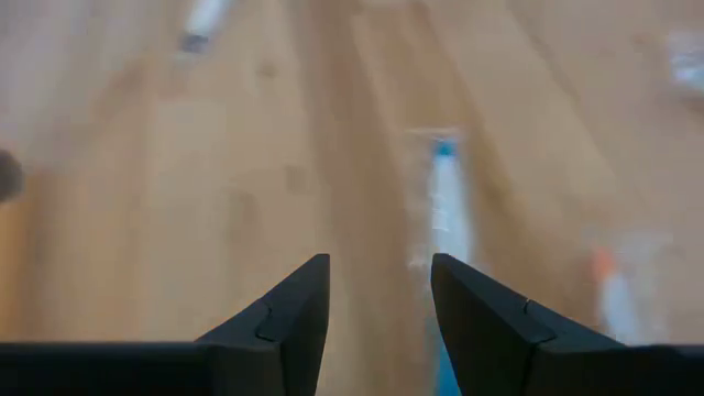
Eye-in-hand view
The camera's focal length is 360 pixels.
Q: What direction, left or right, puts the gripper in line with the blue toothbrush at (442, 209)?
A: right
Q: what depth is the blue toothbrush at (442, 209) at
A: 15.6 centimeters
